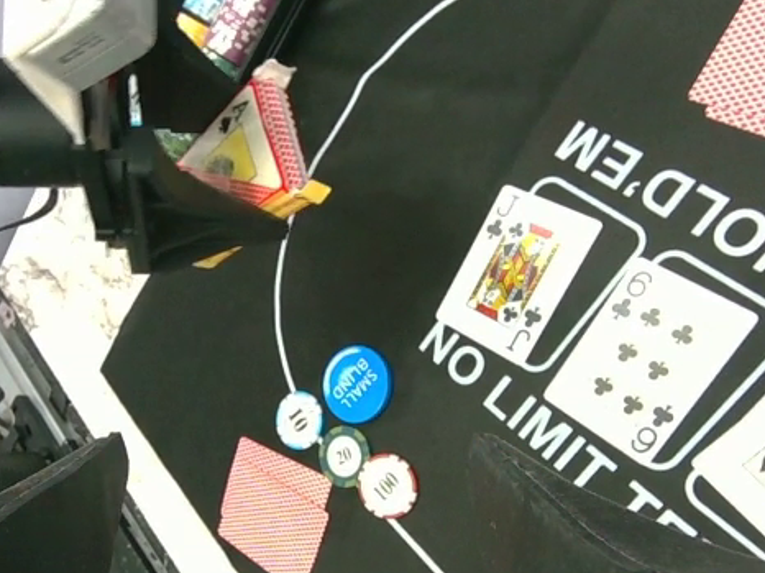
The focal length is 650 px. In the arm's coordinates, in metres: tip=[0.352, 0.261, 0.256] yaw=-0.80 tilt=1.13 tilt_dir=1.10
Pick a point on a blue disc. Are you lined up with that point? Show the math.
Blue disc: pixel (357, 378)
Where the gripper would land if lowered vertically: (571, 457)
Error right in the picture ≈ -0.130 m
Error up in the picture ≈ 0.055 m
Picture right, in the arm's axes = (cos(yaw), sin(yaw)) = (cos(-0.80), sin(-0.80)) = (0.697, -0.717)
Picture up, in the arm's axes = (-sin(yaw), cos(yaw)) = (0.717, 0.697)
Move = error right * picture right + error up * picture up = -0.130 * (0.697, -0.717) + 0.055 * (0.717, 0.697) = (-0.051, 0.132) m
New position = tip + move = (0.352, 0.261) + (-0.051, 0.132) = (0.301, 0.393) m
Distance to move = sqrt((-0.051)^2 + 0.132^2) = 0.142 m
Lined up (within 0.02 m)? 0.142 >= 0.02, so no
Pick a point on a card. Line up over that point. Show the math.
Card: pixel (660, 340)
Where the gripper would land if lowered vertically: (571, 457)
Error right in the picture ≈ 0.048 m
Error up in the picture ≈ 0.057 m
Picture right, in the arm's axes = (cos(yaw), sin(yaw)) = (cos(-0.80), sin(-0.80)) = (0.697, -0.717)
Picture up, in the arm's axes = (-sin(yaw), cos(yaw)) = (0.717, 0.697)
Move = error right * picture right + error up * picture up = 0.048 * (0.697, -0.717) + 0.057 * (0.717, 0.697) = (0.074, 0.005) m
New position = tip + move = (0.352, 0.261) + (0.074, 0.005) = (0.426, 0.266) m
Distance to move = sqrt(0.074^2 + 0.005^2) = 0.074 m
Lined up before the move (within 0.02 m)? 0.074 >= 0.02, so no
